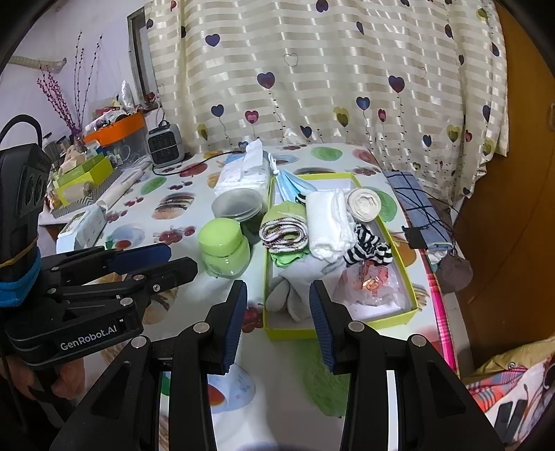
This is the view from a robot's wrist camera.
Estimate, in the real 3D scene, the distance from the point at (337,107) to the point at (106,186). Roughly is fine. It comes to 87 cm.
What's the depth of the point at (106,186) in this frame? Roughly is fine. Close to 59 cm.
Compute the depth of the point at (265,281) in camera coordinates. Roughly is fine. Around 21 cm.
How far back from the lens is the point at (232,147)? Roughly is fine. It's 72 cm away.
